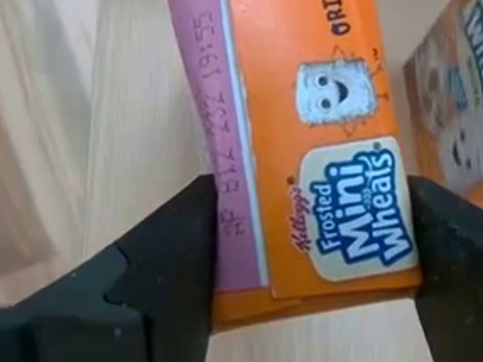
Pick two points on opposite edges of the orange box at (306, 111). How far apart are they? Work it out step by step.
Physical size ≈ 3.1 cm
Opposite edges: (204, 127), (392, 99)
Apparent size = √((392 − 204)² + (127 − 99)²) = 190 px
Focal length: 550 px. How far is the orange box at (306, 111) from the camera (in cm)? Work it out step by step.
Distance from the camera = focal length × physical size / apparent size = 550 × 3.1 / 190 = 9.0 cm
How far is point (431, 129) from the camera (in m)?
0.215
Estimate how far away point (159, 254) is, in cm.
7.2
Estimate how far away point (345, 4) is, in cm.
9.1
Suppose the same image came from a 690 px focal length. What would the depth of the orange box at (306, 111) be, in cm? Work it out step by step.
Distance from the camera = focal length × physical size / apparent size = 690 × 3.1 / 190 = 11.3 cm
